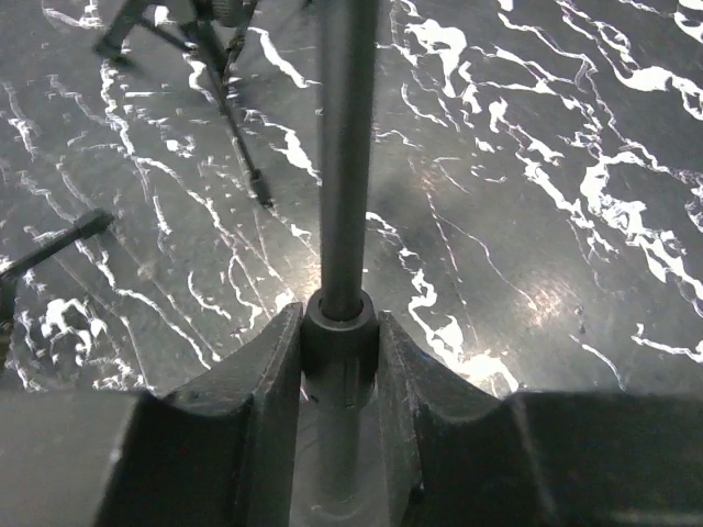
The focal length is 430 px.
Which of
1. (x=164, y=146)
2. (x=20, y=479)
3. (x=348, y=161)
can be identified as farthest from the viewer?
(x=164, y=146)

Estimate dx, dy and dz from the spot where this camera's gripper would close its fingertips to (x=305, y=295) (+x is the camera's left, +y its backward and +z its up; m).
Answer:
(0.022, -0.129, 0.000)

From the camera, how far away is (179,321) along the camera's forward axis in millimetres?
280

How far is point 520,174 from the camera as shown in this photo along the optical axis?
0.281 metres

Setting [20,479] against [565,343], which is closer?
[20,479]

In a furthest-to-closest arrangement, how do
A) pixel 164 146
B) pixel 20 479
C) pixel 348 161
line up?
pixel 164 146 > pixel 348 161 > pixel 20 479

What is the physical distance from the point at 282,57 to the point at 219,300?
17.1 centimetres

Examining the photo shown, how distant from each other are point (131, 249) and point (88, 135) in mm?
87

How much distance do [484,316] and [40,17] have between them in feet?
1.221

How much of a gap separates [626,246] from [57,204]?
1.243ft

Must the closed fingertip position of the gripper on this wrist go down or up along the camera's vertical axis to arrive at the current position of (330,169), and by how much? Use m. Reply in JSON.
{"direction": "up", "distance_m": 0.039}

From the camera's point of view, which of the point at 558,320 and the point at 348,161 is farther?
the point at 558,320

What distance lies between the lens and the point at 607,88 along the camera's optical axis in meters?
0.284

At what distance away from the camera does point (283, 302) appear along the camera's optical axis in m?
0.279

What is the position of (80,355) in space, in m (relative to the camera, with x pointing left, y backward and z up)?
(0.173, -0.280, -0.058)

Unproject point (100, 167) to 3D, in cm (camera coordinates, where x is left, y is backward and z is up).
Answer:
(16.6, -29.1, 6.8)

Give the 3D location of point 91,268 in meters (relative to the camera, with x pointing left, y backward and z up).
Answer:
(0.168, -0.285, -0.001)

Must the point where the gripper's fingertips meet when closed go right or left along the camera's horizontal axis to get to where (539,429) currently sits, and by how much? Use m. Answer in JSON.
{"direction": "right", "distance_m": 0.017}

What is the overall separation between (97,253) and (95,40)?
152 millimetres

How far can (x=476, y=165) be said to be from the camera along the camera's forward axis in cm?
28.3

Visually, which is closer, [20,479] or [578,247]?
[20,479]

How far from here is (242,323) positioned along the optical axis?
27.9 centimetres

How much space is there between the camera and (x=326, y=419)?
136 millimetres

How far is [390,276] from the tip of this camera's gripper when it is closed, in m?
0.133

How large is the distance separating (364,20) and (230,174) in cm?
22.9

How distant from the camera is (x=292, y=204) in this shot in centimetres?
28.4

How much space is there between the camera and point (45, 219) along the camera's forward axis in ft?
0.950
